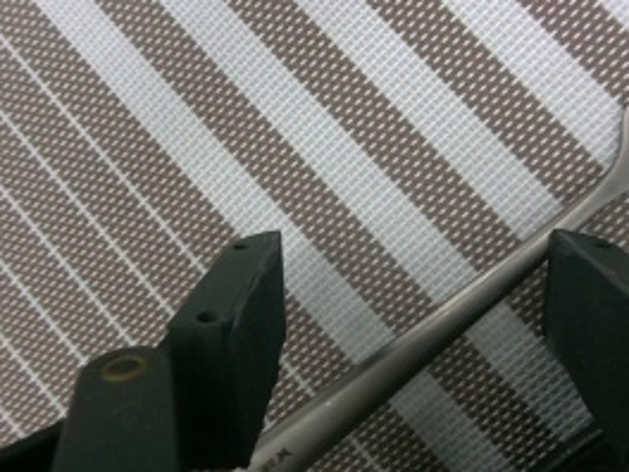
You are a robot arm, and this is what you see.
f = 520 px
Query: From where the camera is, is pixel 275,287 the more distant one compared to pixel 198,225?
Result: nope
Query: From where the camera is, is pixel 75,5 the more distant one compared to the fork seen at 534,261?
Result: yep
Query: From where the camera is, is pixel 127,170 the more distant one compared to pixel 511,1?
Result: yep
Query: From where the camera is, is pixel 82,94 the more distant one compared to pixel 499,146?
Result: yep
Query: For the log: distance between pixel 511,1 and the fork seen at 534,261? A rough figure will do.
Result: 6 centimeters
Query: Estimate the distance that separates pixel 127,170 and pixel 198,225. A rough figure will do.
Result: 2 centimeters
